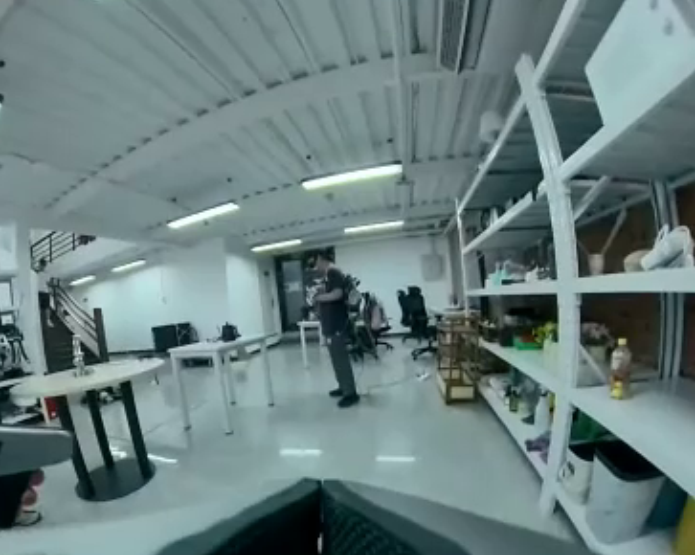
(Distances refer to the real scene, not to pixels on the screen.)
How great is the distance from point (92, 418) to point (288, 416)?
162.5 cm

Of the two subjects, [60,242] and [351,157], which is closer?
[351,157]

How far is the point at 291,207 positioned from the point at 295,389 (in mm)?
3323

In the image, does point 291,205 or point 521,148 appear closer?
point 521,148

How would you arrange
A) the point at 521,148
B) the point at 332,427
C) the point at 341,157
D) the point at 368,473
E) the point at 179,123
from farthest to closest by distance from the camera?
the point at 341,157
the point at 179,123
the point at 332,427
the point at 521,148
the point at 368,473

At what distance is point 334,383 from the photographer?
3.42 meters

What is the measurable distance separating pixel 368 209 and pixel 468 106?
304.9 centimetres

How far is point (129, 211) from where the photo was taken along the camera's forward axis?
390.6 centimetres

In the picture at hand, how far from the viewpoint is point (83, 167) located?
257.3cm

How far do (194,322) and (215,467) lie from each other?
4478mm

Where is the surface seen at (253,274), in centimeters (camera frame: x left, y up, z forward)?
(183.1, 9.1, 553.5)

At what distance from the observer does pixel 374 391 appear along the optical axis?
2981 millimetres

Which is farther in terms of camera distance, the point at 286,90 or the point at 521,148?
the point at 286,90

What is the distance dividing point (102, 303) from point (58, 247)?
77.82 inches

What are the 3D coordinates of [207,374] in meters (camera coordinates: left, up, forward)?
(2.459, -1.634, 4.508)

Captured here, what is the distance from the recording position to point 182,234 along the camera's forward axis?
17.165 feet

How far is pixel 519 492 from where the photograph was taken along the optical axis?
1.07m

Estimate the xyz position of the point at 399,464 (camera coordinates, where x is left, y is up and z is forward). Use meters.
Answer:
(-0.333, -1.101, 1.490)

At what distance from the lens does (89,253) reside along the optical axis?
5.22 metres

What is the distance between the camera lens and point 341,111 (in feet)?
9.28

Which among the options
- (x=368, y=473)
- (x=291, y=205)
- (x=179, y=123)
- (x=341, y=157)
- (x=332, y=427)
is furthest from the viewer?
(x=291, y=205)

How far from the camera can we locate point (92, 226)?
12.394 feet

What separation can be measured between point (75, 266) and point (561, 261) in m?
8.33
